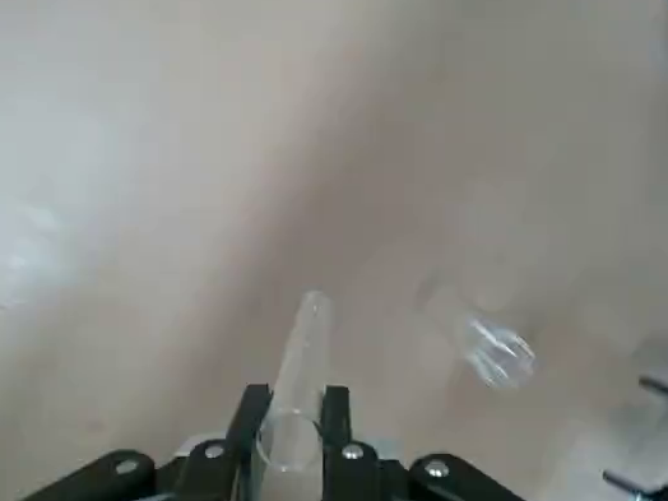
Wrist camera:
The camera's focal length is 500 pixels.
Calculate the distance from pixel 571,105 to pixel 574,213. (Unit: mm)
101 millimeters
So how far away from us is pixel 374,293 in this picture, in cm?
47.1 centimeters
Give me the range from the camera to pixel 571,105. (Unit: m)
0.456 meters
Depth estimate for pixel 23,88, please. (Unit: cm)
39.8 centimeters
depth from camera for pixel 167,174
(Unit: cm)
42.6 centimeters
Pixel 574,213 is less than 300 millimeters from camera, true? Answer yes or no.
No
